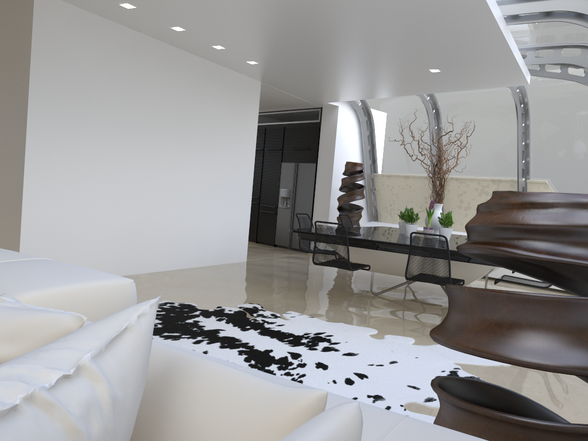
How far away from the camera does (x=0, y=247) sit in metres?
5.19

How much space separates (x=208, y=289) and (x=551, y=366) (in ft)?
15.8

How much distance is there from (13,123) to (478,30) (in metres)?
4.68

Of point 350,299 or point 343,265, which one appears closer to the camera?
point 343,265

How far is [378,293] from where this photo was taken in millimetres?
6269

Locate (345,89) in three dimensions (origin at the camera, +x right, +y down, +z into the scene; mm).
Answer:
(828, -2104, 8202)

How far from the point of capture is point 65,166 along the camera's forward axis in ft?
17.6

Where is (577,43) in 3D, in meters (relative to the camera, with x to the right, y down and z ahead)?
(3.39, -2.11, 6.08)

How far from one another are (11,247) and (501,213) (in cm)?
498

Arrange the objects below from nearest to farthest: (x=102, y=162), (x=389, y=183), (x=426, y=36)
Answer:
(x=426, y=36) → (x=102, y=162) → (x=389, y=183)

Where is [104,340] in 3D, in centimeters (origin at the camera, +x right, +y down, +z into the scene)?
(-27, 17, 71)

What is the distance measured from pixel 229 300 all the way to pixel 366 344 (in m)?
1.75

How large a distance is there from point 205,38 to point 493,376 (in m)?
4.75

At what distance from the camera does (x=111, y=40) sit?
568 centimetres

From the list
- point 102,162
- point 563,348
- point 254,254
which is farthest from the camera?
point 254,254

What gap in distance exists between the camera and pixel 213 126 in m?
7.30

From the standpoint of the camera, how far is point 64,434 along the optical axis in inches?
21.5

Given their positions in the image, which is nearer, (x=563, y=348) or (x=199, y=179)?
(x=563, y=348)

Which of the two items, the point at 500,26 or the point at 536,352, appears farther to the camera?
the point at 500,26

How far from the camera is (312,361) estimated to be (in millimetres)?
3550

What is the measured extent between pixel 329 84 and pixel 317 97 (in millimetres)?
1146

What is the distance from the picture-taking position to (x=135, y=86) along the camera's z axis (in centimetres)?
604

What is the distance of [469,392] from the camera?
1884 mm
